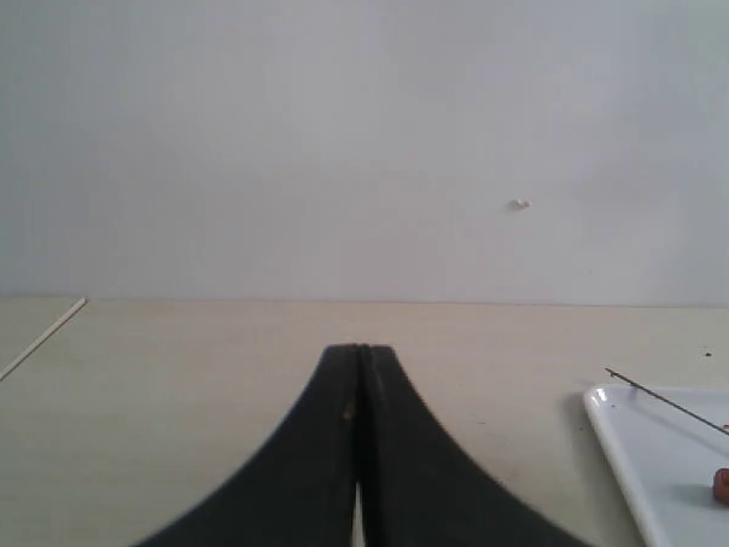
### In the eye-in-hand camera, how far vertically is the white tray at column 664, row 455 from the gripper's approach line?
down 24.8 cm

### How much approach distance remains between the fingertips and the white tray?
approximately 26.5 cm

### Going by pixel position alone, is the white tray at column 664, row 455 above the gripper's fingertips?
no

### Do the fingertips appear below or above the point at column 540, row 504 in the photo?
above

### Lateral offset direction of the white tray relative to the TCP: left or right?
right

